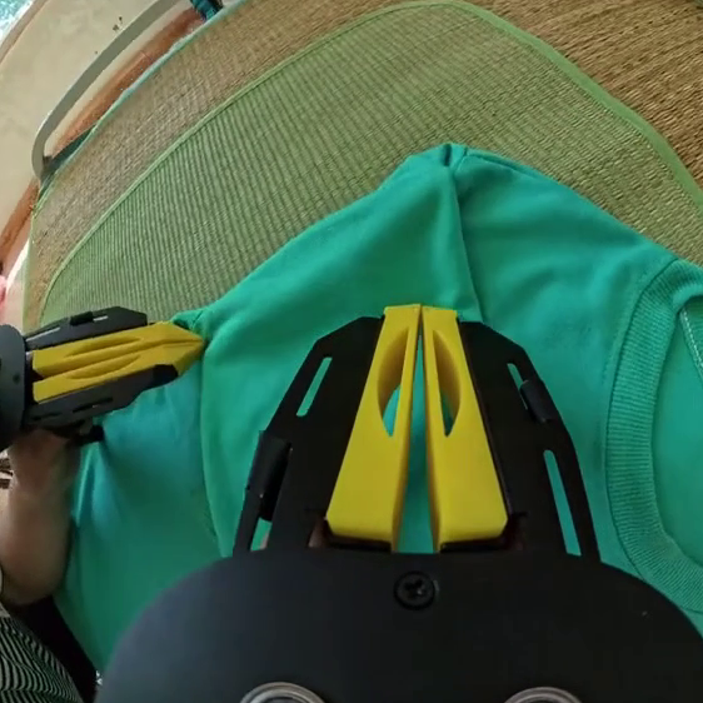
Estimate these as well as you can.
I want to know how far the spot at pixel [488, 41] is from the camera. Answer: About 22.1 cm.
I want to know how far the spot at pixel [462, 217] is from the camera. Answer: About 19.5 cm.
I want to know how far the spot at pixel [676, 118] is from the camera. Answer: About 14.7 cm.
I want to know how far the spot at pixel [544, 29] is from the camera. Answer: About 19.9 cm.
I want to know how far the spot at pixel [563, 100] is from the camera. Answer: About 18.8 cm.
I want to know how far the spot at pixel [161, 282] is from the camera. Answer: About 33.2 cm.
